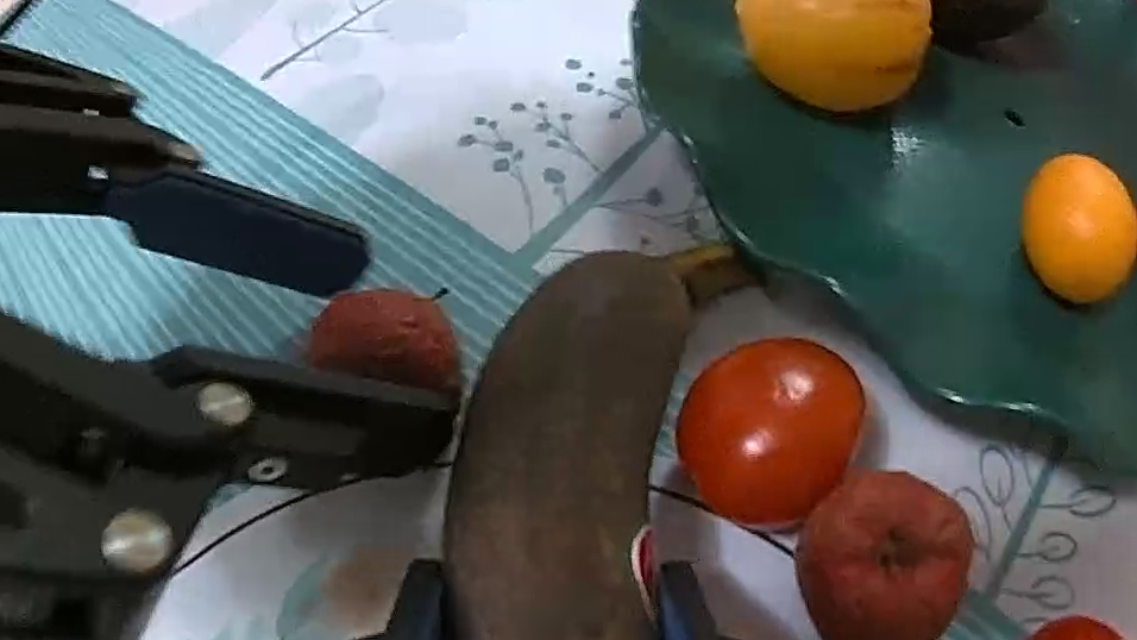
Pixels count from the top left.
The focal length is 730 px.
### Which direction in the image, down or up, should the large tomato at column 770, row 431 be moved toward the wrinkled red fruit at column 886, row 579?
down

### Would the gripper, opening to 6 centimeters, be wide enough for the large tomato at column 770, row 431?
yes

